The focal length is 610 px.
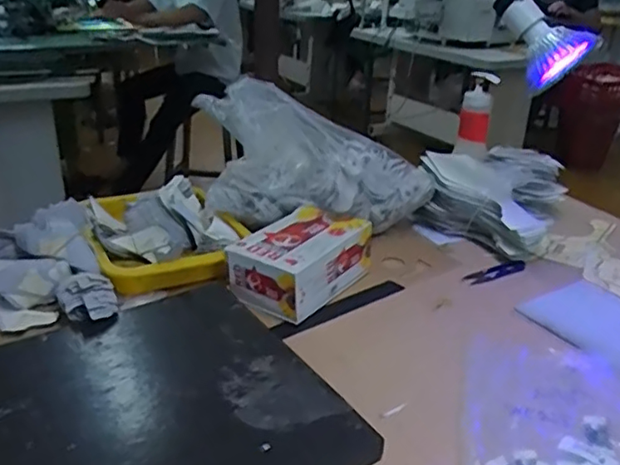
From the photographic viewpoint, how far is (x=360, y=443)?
1.666 feet

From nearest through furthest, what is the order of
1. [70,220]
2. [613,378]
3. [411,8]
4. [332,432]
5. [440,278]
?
[332,432] → [613,378] → [70,220] → [440,278] → [411,8]

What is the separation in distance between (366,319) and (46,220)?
386 millimetres

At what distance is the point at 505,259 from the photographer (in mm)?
824

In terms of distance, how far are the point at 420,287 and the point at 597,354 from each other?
0.213 metres

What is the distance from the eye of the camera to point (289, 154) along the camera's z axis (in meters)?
0.817

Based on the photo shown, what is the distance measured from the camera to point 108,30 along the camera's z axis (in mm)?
1676

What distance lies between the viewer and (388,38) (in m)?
2.814

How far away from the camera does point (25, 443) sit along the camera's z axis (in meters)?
0.484

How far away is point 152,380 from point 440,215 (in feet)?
1.612

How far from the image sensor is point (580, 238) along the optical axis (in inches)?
35.28

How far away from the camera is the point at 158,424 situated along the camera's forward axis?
50.5 centimetres

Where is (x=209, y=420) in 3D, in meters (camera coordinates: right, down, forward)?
(-0.084, 0.159, 0.511)

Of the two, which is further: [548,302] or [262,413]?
[548,302]

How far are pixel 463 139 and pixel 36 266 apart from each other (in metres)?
0.676

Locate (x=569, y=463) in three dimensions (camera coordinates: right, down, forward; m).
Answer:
(0.218, 0.194, 0.509)

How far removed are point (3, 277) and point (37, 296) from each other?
4.0 centimetres

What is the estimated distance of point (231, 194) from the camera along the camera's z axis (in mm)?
825

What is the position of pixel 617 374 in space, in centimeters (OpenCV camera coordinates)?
(31.0, 14.4, 61.3)

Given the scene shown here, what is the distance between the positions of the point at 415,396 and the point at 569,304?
0.887ft

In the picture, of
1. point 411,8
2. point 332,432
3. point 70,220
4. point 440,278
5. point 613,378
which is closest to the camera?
point 332,432

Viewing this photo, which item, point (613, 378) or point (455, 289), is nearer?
point (613, 378)

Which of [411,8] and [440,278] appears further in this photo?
[411,8]
